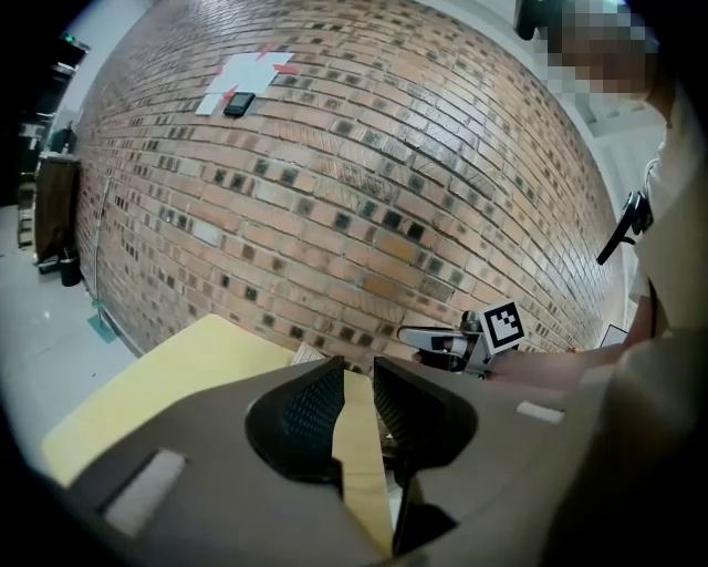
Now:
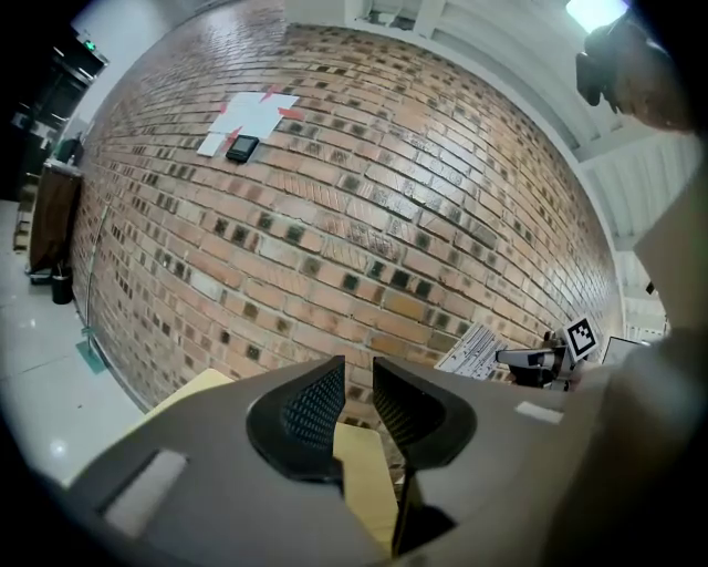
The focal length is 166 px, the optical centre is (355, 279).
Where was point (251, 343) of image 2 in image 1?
[249, 285]
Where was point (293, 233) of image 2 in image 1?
[288, 175]
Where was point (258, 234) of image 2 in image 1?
[254, 179]
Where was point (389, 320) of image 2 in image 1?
[381, 261]
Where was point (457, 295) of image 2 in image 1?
[451, 241]
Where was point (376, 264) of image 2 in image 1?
[368, 204]
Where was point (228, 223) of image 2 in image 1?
[226, 172]
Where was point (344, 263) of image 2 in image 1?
[336, 202]
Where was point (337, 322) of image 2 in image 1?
[330, 261]
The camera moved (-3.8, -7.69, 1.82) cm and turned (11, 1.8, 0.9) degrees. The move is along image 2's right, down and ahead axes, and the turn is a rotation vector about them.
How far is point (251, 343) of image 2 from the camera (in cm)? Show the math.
Match in image 1: (249, 285)
Lens distortion: too large to triangulate
Estimated depth ≈ 42.0 cm
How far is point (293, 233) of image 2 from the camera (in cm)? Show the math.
Match in image 1: (288, 175)
Lens distortion: too large to triangulate
Estimated depth ≈ 41.2 cm
